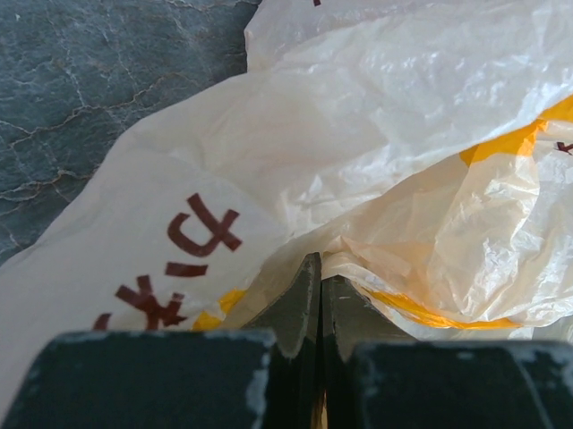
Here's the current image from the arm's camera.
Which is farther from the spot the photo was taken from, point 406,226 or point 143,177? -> Point 406,226.
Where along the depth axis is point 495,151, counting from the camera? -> 13.1cm.
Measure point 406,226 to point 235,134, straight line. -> 6.7cm.
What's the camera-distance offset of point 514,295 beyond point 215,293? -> 4.4cm.
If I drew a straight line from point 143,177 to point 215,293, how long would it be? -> 3.8cm.
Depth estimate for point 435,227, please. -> 13.3cm.
